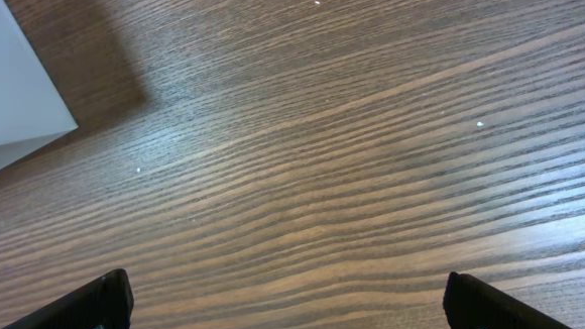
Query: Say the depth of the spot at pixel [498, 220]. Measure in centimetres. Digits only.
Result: 19.8
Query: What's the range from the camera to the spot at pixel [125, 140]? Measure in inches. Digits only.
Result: 8.9
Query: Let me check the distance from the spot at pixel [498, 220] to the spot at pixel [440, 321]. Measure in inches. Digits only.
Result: 3.3
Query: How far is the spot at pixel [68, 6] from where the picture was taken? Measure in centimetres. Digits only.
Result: 20.7
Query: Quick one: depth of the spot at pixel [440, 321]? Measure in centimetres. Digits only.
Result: 22.5
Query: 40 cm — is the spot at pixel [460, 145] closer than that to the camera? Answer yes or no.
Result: Yes
